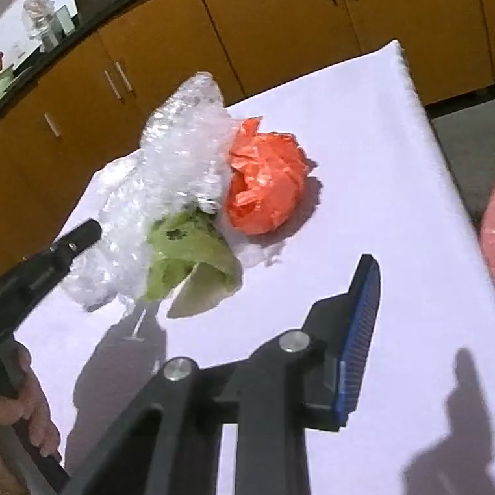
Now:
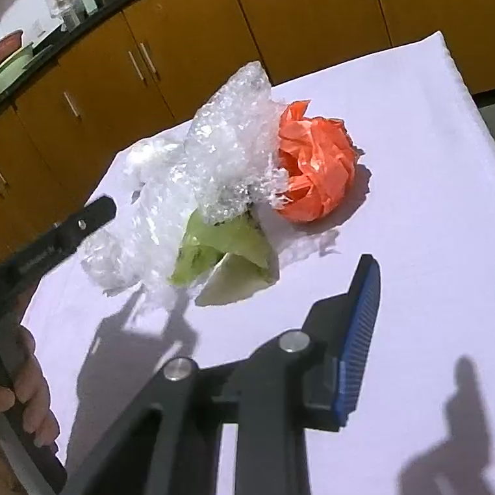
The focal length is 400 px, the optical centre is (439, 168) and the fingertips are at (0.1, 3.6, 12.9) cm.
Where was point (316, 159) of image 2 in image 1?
[263, 174]
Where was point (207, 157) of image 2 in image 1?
[163, 174]
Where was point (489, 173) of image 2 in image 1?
[432, 179]
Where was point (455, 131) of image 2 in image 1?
[403, 140]
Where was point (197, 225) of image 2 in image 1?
[161, 240]
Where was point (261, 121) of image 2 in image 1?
[215, 137]
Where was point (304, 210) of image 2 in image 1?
[255, 223]
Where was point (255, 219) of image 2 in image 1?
[218, 231]
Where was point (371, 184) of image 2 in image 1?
[321, 196]
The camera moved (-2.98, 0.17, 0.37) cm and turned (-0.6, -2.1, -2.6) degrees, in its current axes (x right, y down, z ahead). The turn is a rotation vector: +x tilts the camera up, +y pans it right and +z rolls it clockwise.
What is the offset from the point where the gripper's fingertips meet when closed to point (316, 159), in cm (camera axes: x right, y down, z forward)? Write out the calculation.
Match in image 1: (263, 174)
Lens distortion: too large to triangulate
Estimated depth ≈ 26.2 cm
Right of the camera ≈ -8.3 cm
Down from the camera ≈ -0.6 cm
Offset = (right, down, depth) − fingertips = (-8.3, -0.6, 26.2) − (0.1, 3.6, 12.9) = (-8.4, -4.2, 13.3) cm
Between the fingers? no
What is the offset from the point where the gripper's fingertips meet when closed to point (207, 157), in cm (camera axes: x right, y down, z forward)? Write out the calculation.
Match in image 1: (163, 174)
Lens distortion: too large to triangulate
Estimated depth ≈ 23.2 cm
Right of the camera ≈ -15.3 cm
Down from the camera ≈ -0.7 cm
Offset = (right, down, depth) − fingertips = (-15.3, -0.7, 23.2) − (0.1, 3.6, 12.9) = (-15.4, -4.3, 10.3) cm
Between the fingers? no
